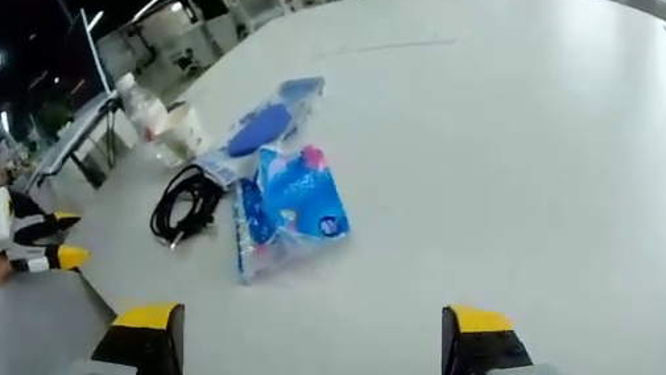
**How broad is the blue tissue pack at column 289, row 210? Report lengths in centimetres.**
~11 centimetres

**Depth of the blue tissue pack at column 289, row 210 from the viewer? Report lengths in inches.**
~10 inches

